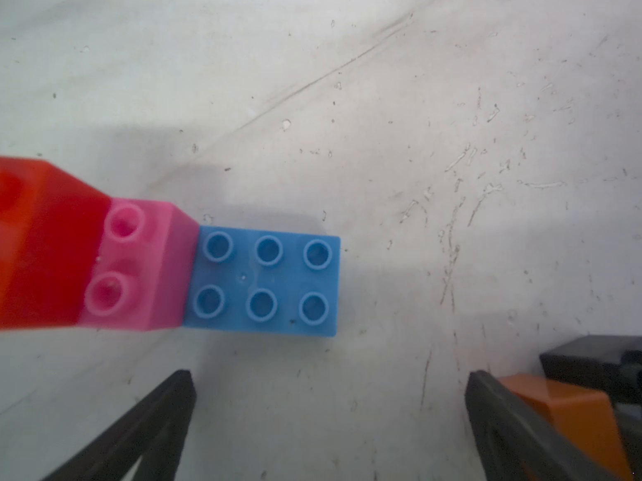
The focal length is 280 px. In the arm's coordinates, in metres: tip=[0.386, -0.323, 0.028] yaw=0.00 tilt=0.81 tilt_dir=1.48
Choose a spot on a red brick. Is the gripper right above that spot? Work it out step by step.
Red brick: pixel (21, 243)
Spot straight below the gripper: (332, 383)
Gap right in the image ≈ -0.065 m
Gap up in the image ≈ 0.032 m
Image right, in the arm's axes = (cos(yaw), sin(yaw)) = (cos(0.00), sin(0.00)) = (1.000, 0.000)
Image up, in the arm's axes = (-sin(yaw), cos(yaw)) = (0.000, 1.000)
Move = gap right × image right + gap up × image up = -0.065 × (1.000, 0.000) + 0.032 × (0.000, 1.000) = (-0.065, 0.032) m
Goal = tip + move = (0.386, -0.323) + (-0.065, 0.032) = (0.321, -0.291) m
Length of the move = √((-0.065)² + 0.032²) = 0.072 m
Lined up (within 0.02 m)? 0.072 ≥ 0.02, so no
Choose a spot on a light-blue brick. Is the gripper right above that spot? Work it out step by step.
Light-blue brick: pixel (265, 281)
Spot straight below the gripper: (332, 383)
Gap right in the image ≈ -0.024 m
Gap up in the image ≈ 0.032 m
Image right, in the arm's axes = (cos(yaw), sin(yaw)) = (cos(0.00), sin(0.00)) = (1.000, 0.000)
Image up, in the arm's axes = (-sin(yaw), cos(yaw)) = (0.000, 1.000)
Move = gap right × image right + gap up × image up = -0.024 × (1.000, 0.000) + 0.032 × (0.000, 1.000) = (-0.024, 0.032) m
Goal = tip + move = (0.386, -0.323) + (-0.024, 0.032) = (0.362, -0.291) m
Length of the move = √((-0.024)² + 0.032²) = 0.040 m
Lined up (within 0.02 m)? 0.040 ≥ 0.02, so no
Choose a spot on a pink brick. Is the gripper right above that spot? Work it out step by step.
Pink brick: pixel (146, 265)
Spot straight below the gripper: (332, 383)
Gap right in the image ≈ -0.051 m
Gap up in the image ≈ 0.032 m
Image right, in the arm's axes = (cos(yaw), sin(yaw)) = (cos(0.00), sin(0.00)) = (1.000, 0.000)
Image up, in the arm's axes = (-sin(yaw), cos(yaw)) = (0.000, 1.000)
Move = gap right × image right + gap up × image up = -0.051 × (1.000, 0.000) + 0.032 × (0.000, 1.000) = (-0.051, 0.032) m
Goal = tip + move = (0.386, -0.323) + (-0.051, 0.032) = (0.335, -0.291) m
Length of the move = √((-0.051)² + 0.032²) = 0.060 m
Lined up (within 0.02 m)? 0.060 ≥ 0.02, so no
